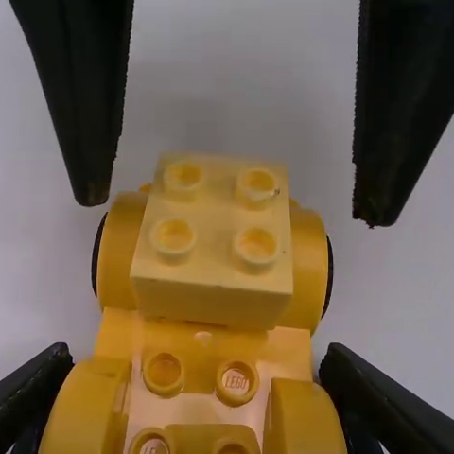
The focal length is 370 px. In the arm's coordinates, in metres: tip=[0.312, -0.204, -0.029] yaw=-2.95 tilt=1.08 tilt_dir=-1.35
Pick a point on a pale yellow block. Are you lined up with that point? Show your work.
Pale yellow block: pixel (211, 246)
Spot straight below the gripper: (195, 364)
Gap right in the image ≈ 0.004 m
Gap up in the image ≈ 0.016 m
Image right, in the arm's axes = (cos(yaw), sin(yaw)) = (cos(-2.95), sin(-2.95)) = (-0.982, -0.190)
Image up, in the arm's axes = (-sin(yaw), cos(yaw)) = (0.190, -0.982)
Move = gap right × image right + gap up × image up = 0.004 × (-0.982, -0.190) + 0.016 × (0.190, -0.982) = (-0.001, -0.016) m
Target = tip + move = (0.312, -0.204) + (-0.001, -0.016) = (0.311, -0.220) m
Distance to move = √((-0.001)² + (-0.016)²) = 0.016 m
Lined up (within 0.02 m)? 0.016 < 0.02, so yes
